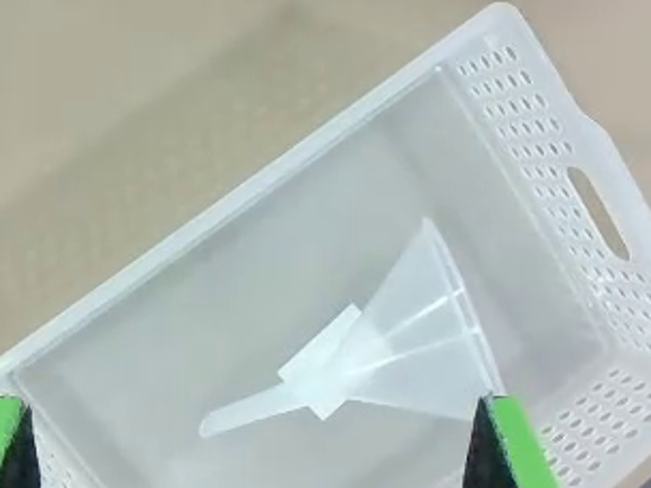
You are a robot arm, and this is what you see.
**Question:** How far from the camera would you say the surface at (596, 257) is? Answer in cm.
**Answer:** 37.2 cm

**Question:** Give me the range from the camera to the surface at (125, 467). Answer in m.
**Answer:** 0.362 m

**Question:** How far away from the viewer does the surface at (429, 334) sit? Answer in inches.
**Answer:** 15.3 in

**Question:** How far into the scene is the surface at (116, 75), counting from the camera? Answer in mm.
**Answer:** 342 mm

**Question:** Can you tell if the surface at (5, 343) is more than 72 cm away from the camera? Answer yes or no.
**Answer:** no

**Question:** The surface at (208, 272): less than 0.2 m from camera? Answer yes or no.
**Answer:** no

